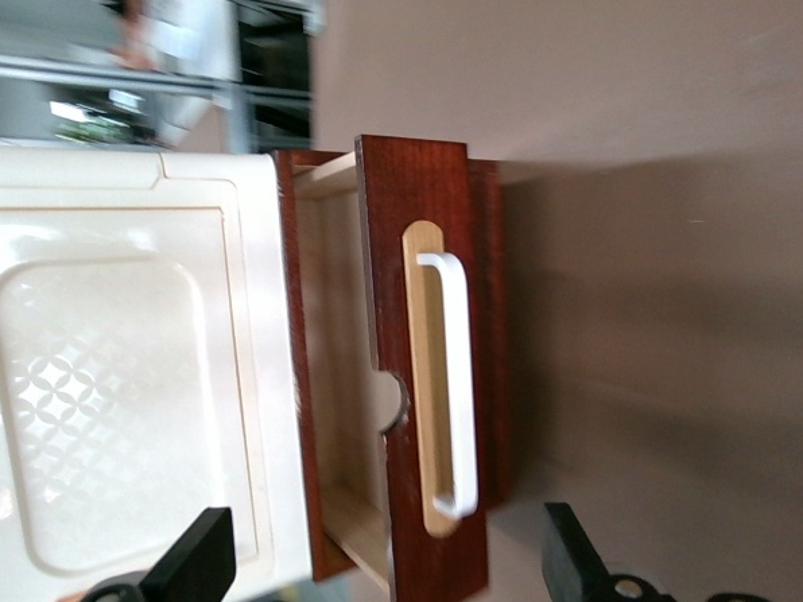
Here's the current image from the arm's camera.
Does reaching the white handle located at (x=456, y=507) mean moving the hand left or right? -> right
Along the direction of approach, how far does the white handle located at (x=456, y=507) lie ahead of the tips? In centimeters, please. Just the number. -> 15.8
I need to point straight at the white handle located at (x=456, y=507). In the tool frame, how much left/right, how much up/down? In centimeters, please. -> right 3.4, down 9.5
